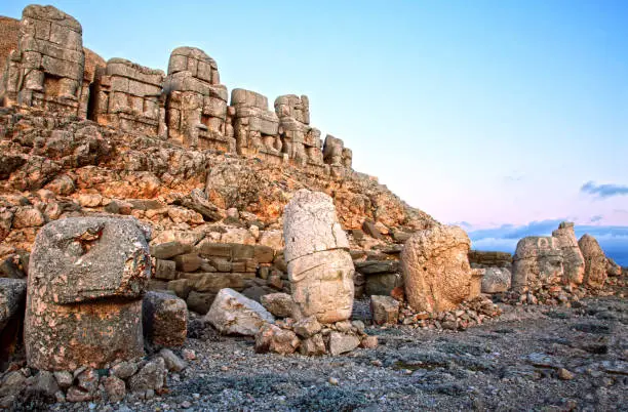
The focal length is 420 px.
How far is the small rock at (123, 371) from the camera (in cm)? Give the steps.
Opposite edges: (109, 371), (137, 369)
Physical span ≈ 25.9 cm
Apparent span = √((137 - 109)² + (371 - 369)²) = 28 px
Distance = focal length × physical span / apparent span = 420 × 25.9 / 28 = 388.5 cm
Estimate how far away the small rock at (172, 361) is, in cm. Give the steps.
Opposite edges: (159, 351), (182, 370)
Physical span ≈ 31.8 cm
Apparent span = √((182 - 159)² + (370 - 351)²) = 30 px
Distance = focal length × physical span / apparent span = 420 × 31.8 / 30 = 445.2 cm
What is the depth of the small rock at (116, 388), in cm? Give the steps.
Opposite edges: (114, 375), (114, 402)
Physical span ≈ 23.2 cm
Apparent span = 402 - 375 = 27 px
Distance = focal length × physical span / apparent span = 420 × 23.2 / 27 = 360.9 cm
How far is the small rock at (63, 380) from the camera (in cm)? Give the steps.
Opposite edges: (54, 377), (73, 377)
Physical span ≈ 16.8 cm
Apparent span = 73 - 54 = 19 px
Distance = focal length × physical span / apparent span = 420 × 16.8 / 19 = 371.4 cm
